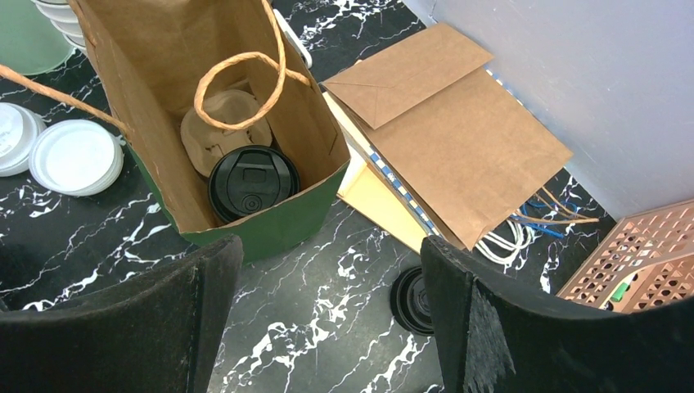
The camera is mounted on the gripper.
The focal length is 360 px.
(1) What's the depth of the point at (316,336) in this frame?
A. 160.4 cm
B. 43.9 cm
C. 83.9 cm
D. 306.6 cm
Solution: B.
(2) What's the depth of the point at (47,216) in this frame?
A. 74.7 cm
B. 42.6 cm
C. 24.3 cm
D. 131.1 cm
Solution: B.
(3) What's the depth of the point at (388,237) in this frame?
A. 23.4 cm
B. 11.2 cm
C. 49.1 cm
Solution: C.
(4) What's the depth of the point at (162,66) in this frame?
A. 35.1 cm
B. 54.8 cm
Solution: A.
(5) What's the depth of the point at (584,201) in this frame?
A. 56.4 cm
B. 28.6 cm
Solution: A.
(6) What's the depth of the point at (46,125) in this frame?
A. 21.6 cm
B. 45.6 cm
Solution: B.
